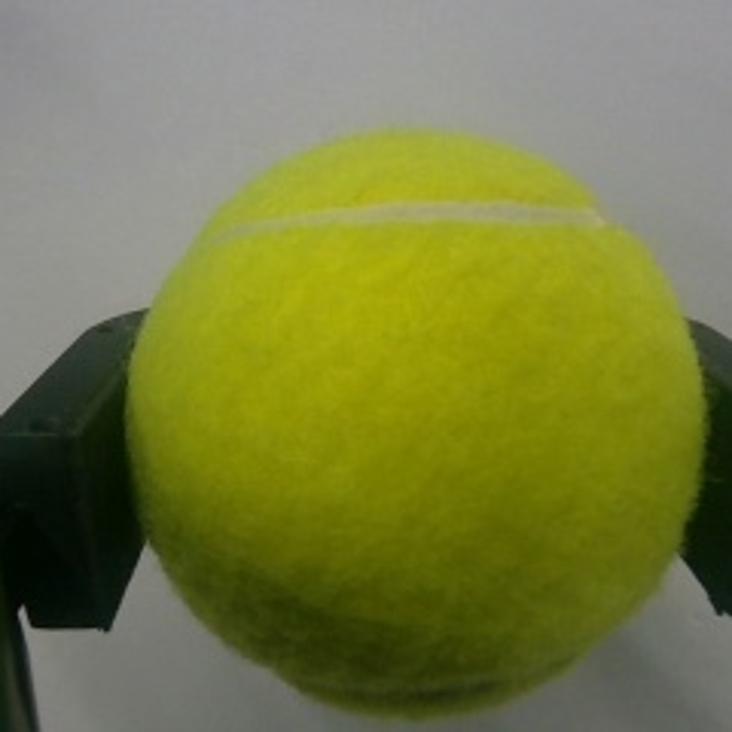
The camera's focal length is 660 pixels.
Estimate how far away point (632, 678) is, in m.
0.136
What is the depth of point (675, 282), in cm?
16.3
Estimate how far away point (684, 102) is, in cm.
17.9
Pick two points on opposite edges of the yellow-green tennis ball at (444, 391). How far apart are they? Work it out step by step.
Actual size ≈ 6.0 cm
Edge pixels: (218, 630), (606, 221)
Apparent size = sqrt((606 - 218)^2 + (630 - 221)^2) = 564 px
